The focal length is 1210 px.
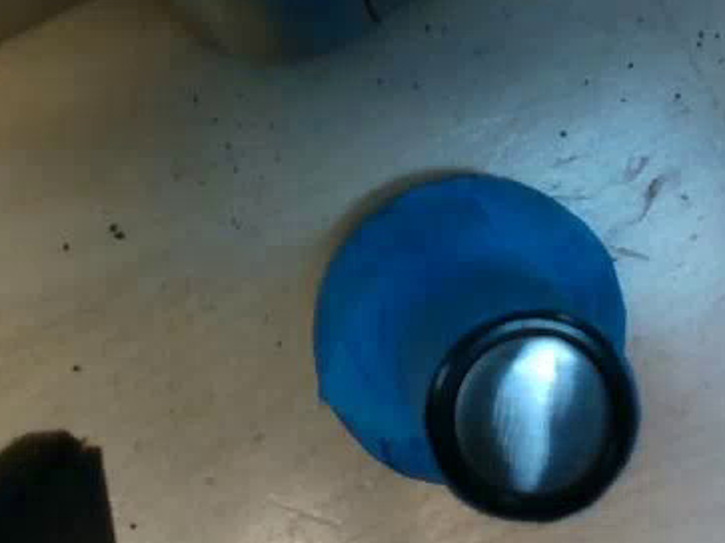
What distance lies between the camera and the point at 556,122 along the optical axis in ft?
0.660

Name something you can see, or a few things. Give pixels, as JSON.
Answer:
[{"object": "blue tamper", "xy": [468, 326]}]

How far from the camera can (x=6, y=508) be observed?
9.9 centimetres

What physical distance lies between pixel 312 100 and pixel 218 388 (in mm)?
50

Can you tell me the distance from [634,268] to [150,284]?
3.17 inches

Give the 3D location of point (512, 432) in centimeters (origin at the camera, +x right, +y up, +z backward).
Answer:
(1.7, -1.8, -13.3)

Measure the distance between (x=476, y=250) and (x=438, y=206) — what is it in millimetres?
13

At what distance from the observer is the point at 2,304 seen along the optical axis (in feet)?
0.660

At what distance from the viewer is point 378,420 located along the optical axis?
18.4 cm

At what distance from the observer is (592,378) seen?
0.437ft

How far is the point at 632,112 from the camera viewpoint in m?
0.201

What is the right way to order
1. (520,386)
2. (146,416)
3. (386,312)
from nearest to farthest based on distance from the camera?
(520,386) < (386,312) < (146,416)

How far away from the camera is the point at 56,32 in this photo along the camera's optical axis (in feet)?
0.650

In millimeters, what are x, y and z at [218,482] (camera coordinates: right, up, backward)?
(-23, -35, -204)

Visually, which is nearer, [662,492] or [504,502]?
[504,502]

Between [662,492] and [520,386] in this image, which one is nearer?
[520,386]

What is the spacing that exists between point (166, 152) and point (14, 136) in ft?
0.077

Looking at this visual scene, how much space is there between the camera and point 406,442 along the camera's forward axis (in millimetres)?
182
